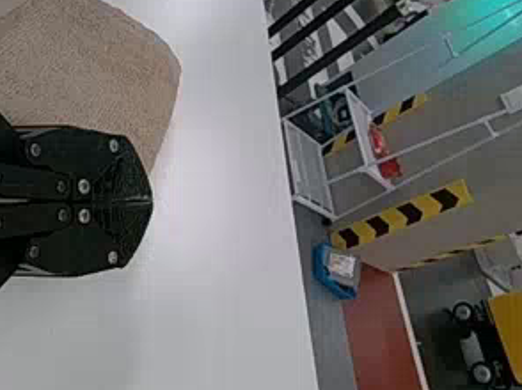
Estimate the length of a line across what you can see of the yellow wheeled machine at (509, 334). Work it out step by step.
Actual span ≈ 71.9 cm
Endpoints: (502, 296), (520, 384)
Apparent span = √((520 - 502)² + (384 - 296)²) = 90 px
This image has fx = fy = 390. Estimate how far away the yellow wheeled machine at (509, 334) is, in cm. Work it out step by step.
Depth = focal length · actual span / apparent span = 390 · 71.9 / 90 = 311.6 cm
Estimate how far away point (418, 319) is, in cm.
296.2
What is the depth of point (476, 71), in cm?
207.3
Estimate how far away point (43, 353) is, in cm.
20.1
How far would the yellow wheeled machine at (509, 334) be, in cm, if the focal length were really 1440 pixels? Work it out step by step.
Depth = focal length · actual span / apparent span = 1440 · 71.9 / 90 = 1150.4 cm
